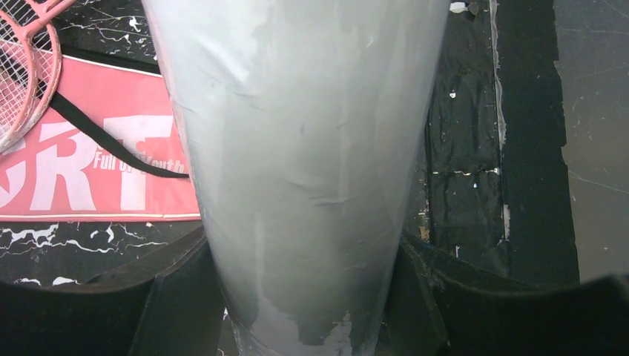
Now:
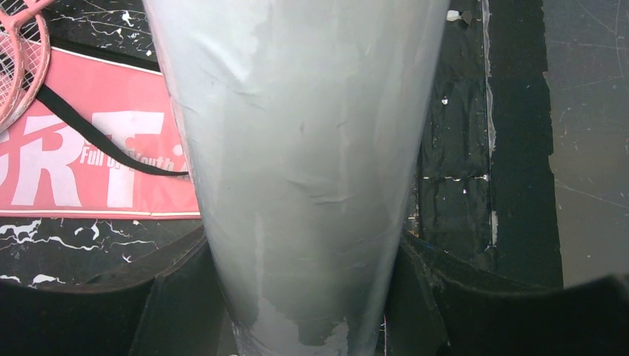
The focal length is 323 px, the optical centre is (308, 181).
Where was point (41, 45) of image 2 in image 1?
[52, 54]
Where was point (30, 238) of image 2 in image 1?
[49, 242]
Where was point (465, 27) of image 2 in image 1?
[472, 19]
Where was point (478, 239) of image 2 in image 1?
[490, 234]
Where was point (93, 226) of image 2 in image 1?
[108, 229]
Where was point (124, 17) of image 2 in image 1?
[132, 23]
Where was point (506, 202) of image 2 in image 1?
[518, 196]
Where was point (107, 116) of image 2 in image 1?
[118, 120]
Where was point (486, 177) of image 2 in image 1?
[497, 170]
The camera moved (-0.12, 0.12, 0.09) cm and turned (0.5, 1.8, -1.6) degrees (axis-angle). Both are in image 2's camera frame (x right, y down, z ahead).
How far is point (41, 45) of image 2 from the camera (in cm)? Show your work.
Same point in image 1: (52, 54)
Lens distortion: small
With the camera's turn undone = (52, 54) rotated by (-0.5, -1.8, 1.6) degrees = (40, 47)
Disparity in y = 47 - 45 = 2 px, too small to triangulate
Depth: about 36.0 cm
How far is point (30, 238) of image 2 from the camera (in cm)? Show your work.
Same point in image 1: (49, 242)
Lens distortion: small
With the camera's turn undone = (49, 242) rotated by (-0.5, -1.8, 1.6) degrees = (30, 239)
Disparity in y = 239 - 238 = 1 px, too small to triangulate
Depth: about 35.2 cm
